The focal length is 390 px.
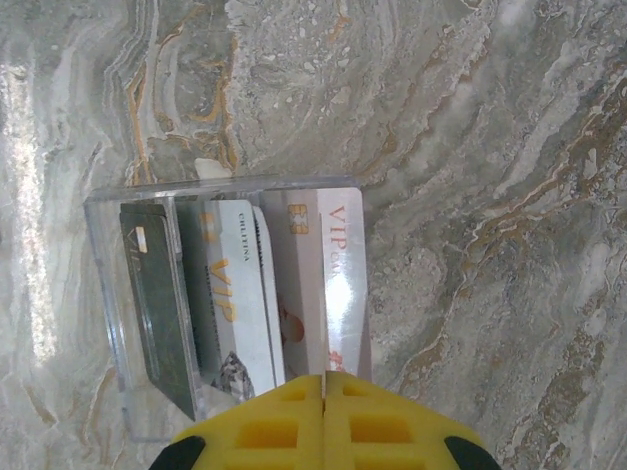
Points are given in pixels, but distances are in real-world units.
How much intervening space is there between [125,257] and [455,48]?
19.5cm

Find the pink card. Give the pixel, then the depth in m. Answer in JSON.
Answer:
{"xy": [332, 276], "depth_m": 0.144}

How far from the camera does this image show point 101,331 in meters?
0.198

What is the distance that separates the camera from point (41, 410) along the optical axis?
0.201 meters

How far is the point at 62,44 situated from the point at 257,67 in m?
0.088

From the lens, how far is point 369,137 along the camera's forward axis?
19.7 cm

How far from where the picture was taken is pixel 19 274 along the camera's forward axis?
18.9 centimetres

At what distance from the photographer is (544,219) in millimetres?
215

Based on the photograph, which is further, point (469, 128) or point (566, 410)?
point (566, 410)

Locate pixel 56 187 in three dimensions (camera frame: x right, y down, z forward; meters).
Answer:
(-0.122, -0.023, 0.184)

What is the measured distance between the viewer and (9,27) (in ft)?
0.563

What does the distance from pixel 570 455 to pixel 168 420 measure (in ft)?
0.806

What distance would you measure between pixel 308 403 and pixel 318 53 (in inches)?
6.54

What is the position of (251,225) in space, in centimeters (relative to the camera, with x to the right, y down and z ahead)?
(-2.2, -0.3, 14.0)

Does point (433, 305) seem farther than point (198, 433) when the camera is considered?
Yes

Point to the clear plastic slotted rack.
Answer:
(105,276)

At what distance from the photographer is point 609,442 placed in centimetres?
24.5

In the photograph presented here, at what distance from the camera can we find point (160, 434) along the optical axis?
21.0 cm

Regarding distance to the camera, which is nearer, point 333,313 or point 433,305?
point 333,313
